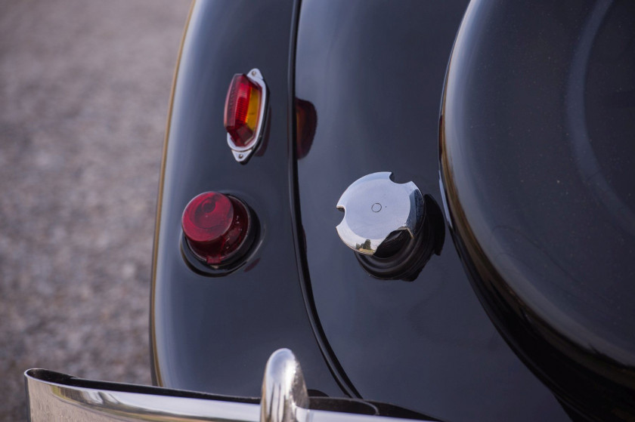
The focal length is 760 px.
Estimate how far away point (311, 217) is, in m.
0.658
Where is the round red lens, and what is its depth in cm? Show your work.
Position in the image: (215, 226)
Edges: (212, 192), (219, 264)
Apparent span = √((219 − 212)² + (264 − 192)²) = 72 px
True span ≈ 6.4 cm
Distance from the camera = focal length × true span ÷ apparent span = 760 × 6.4 ÷ 72 = 67.6 cm
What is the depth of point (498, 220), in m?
0.534
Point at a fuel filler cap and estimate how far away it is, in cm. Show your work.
Position in the image: (390, 226)
Edges: (351, 184), (425, 263)
Apparent span = √((425 − 351)² + (263 − 184)²) = 108 px
True span ≈ 8.5 cm
Distance from the camera = focal length × true span ÷ apparent span = 760 × 8.5 ÷ 108 = 59.8 cm
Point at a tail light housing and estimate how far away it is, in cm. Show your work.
Position in the image: (245, 113)
Edges: (240, 161), (251, 69)
Apparent span = √((251 − 240)² + (161 − 69)²) = 93 px
True span ≈ 8.7 cm
Distance from the camera = focal length × true span ÷ apparent span = 760 × 8.7 ÷ 93 = 71.1 cm
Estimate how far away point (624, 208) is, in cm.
51.4
